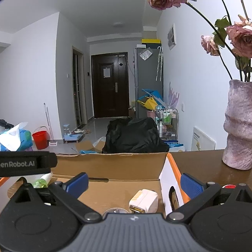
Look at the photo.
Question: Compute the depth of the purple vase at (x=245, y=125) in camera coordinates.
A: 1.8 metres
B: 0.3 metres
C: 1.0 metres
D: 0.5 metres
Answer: B: 0.3 metres

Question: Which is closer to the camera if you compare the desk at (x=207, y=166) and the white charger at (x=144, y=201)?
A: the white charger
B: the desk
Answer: A: the white charger

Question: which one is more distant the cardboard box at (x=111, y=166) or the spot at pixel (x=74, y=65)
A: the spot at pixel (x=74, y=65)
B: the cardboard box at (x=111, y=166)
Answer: A: the spot at pixel (x=74, y=65)

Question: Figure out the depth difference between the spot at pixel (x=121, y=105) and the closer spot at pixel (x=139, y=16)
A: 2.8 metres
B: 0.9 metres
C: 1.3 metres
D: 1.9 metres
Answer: D: 1.9 metres

